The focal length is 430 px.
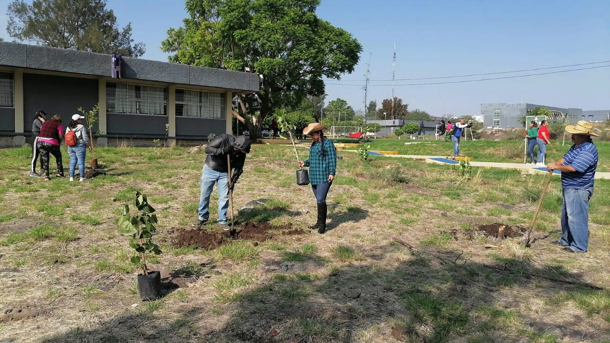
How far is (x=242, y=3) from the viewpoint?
23578mm

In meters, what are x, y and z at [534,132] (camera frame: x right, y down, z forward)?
(8.00, -1.36, 14.86)

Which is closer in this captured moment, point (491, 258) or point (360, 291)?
point (360, 291)

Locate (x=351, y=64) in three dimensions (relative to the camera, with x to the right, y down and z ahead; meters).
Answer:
(2.85, -6.55, 25.95)

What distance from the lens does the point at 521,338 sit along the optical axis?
3449 mm

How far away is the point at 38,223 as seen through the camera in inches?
253

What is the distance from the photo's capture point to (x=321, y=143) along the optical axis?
6.59 metres

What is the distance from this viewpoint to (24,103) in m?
15.8

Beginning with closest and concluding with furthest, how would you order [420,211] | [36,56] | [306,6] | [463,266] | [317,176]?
[463,266], [317,176], [420,211], [36,56], [306,6]

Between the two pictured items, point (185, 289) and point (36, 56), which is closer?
point (185, 289)

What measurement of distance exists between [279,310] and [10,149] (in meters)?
13.6

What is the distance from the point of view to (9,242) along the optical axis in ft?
18.0

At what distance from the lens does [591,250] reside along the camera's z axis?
5.90 meters

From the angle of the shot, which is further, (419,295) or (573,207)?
(573,207)

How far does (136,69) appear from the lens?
17219 millimetres

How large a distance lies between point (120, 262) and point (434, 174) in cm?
996

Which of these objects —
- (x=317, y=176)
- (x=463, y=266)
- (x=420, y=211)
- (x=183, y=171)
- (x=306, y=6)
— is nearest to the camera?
(x=463, y=266)

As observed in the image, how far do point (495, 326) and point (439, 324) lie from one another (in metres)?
0.49

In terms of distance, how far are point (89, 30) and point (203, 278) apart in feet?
138

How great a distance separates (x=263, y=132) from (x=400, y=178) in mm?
39508

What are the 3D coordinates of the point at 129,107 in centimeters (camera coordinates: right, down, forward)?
(-757, -277, 1839)

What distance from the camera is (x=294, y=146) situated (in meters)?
7.65

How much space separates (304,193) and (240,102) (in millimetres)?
17262
